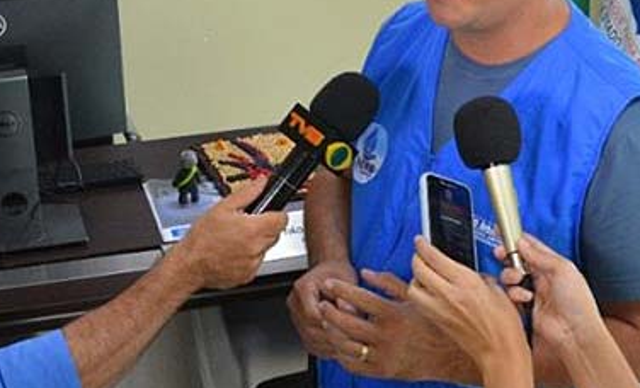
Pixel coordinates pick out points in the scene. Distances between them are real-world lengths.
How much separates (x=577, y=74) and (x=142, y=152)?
1.71 meters

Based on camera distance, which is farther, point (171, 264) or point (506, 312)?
point (171, 264)

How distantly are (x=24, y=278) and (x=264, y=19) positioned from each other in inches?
75.9

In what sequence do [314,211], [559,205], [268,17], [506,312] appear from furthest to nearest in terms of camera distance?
[268,17]
[314,211]
[559,205]
[506,312]

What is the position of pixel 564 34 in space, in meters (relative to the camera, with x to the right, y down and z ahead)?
(0.34, -0.22, 1.60)

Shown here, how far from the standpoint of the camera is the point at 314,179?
72.9 inches

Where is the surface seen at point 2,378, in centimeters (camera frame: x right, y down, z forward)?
(-39, 22, 143)

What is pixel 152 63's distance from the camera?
13.3 ft

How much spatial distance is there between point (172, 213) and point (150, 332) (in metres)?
1.10

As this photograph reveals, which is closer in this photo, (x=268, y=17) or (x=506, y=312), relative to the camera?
(x=506, y=312)

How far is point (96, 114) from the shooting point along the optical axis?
2.69 m

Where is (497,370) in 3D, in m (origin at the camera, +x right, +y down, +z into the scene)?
(0.19, 0.19, 1.27)

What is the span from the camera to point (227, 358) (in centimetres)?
266

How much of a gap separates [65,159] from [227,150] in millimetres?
466

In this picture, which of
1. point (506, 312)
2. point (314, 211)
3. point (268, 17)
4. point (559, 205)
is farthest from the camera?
point (268, 17)

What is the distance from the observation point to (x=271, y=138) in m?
3.05

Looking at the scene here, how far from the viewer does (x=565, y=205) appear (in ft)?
4.93

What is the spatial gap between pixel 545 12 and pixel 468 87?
150 millimetres

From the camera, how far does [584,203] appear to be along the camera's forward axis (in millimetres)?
1497

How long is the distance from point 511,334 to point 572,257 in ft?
0.97

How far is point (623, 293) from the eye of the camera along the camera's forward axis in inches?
59.2

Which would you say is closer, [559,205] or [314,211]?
[559,205]

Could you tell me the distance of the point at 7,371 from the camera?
1.44m
